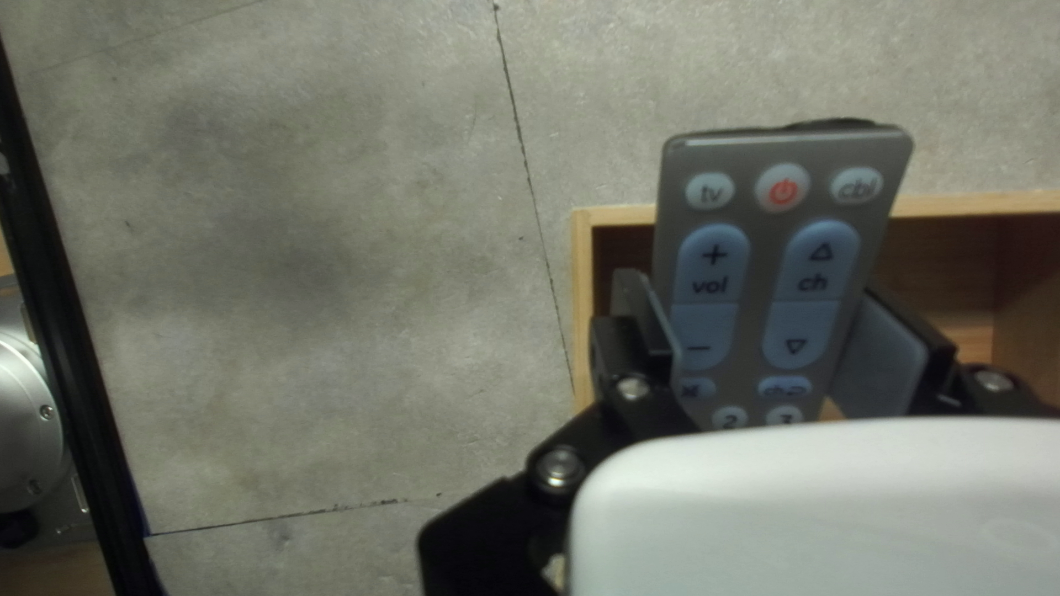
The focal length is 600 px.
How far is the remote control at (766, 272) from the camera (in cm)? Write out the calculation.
Real size ≈ 4.7 cm
Endpoints: (652, 261), (866, 282)
Apparent size = sqrt((866 - 652)^2 + (282 - 261)^2) = 215 px
Distance = focal length * real size / apparent size = 600 * 4.7 / 215 = 13.1 cm
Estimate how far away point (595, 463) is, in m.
0.10
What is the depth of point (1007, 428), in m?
0.08
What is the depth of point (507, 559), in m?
0.09
